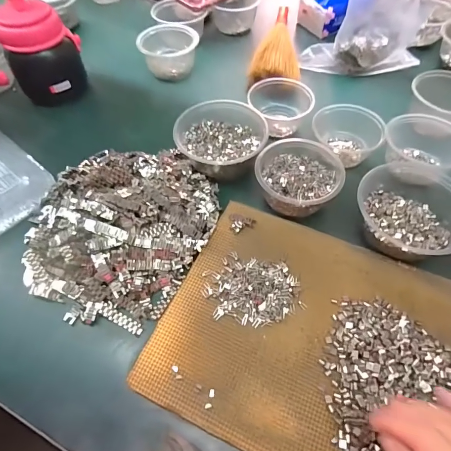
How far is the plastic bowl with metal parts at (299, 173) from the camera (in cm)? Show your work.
Endpoints: (254, 174), (346, 174)
True size ≈ 12.7 cm
Apparent size = 346 − 254 = 92 px
Focal length ≈ 330 px
Distance from the camera = focal length × true size / apparent size = 330 × 12.7 / 92 = 45.6 cm
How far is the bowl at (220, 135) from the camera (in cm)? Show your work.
Endpoints: (172, 136), (268, 136)
True size ≈ 14.8 cm
Apparent size = 268 − 172 = 96 px
Distance from the camera = focal length × true size / apparent size = 330 × 14.8 / 96 = 50.9 cm
